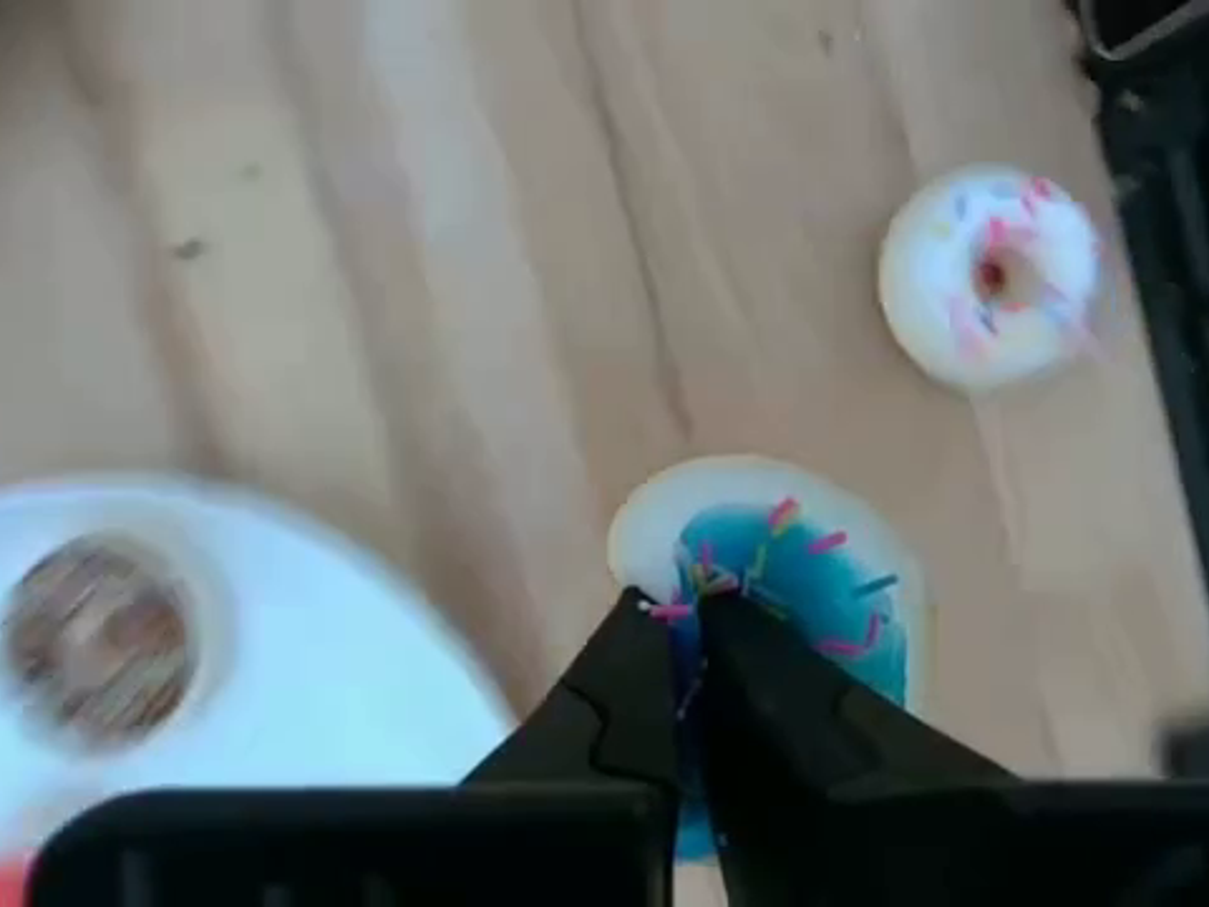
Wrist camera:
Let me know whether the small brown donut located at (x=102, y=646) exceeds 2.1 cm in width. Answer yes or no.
yes

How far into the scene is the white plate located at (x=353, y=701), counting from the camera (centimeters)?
19.6 cm

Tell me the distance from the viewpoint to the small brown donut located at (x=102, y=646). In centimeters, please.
18.9 cm

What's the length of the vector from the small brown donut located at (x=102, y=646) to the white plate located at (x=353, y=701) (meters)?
0.060 m

